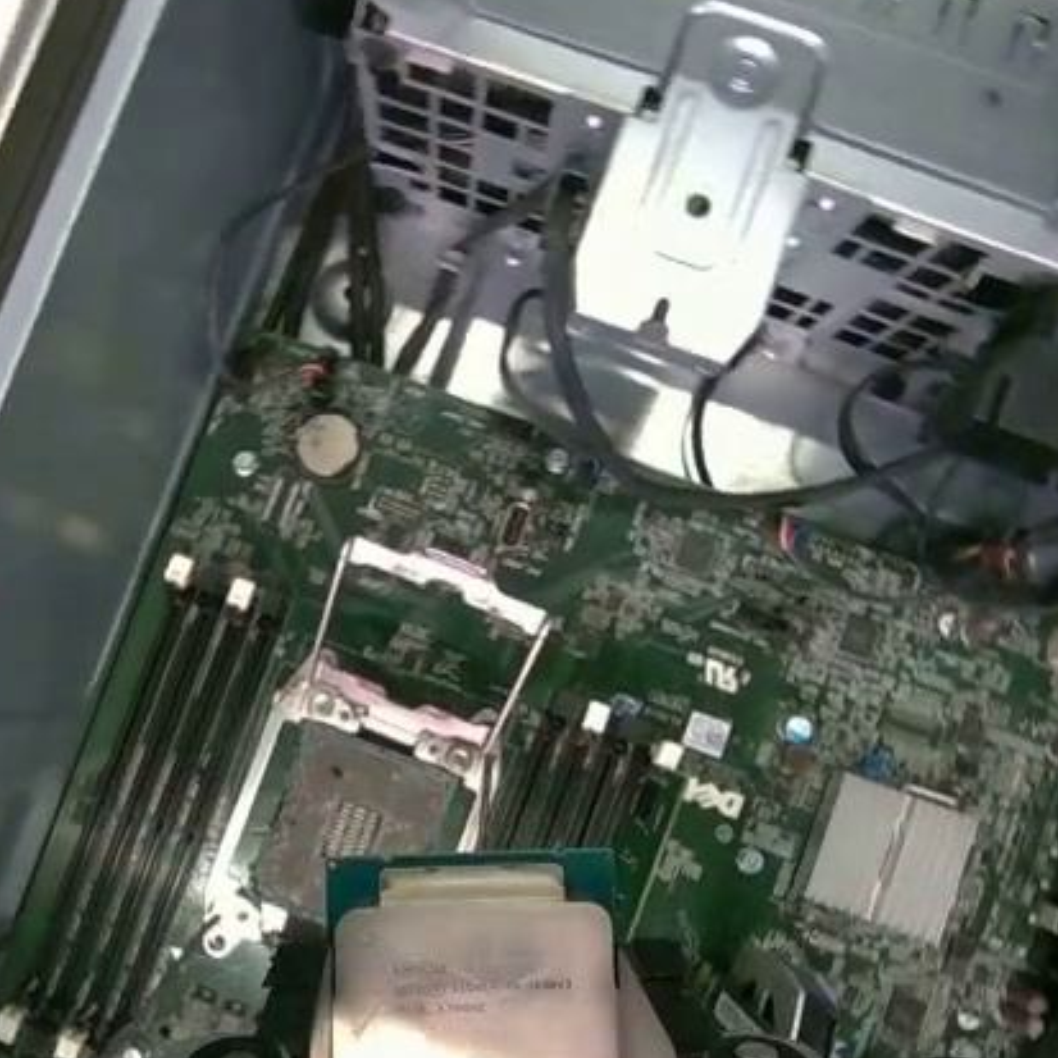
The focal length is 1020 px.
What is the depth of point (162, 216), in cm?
24.4
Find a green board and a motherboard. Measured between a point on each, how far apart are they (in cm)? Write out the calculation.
Green board: at (810, 669), depth ~ 32.3 cm
Motherboard: at (416, 631), depth ~ 32.6 cm
Gap in the image plane ~ 12.6 cm
Depth gap = 32.6 - 32.3 = 0.3 cm
Total distance = sqrt(gap in the image plane**2 + depth gap**2) = sqrt(12.6**2 + 0.3**2) = 12.6 cm
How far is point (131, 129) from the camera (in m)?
0.199
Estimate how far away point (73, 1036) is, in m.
0.304
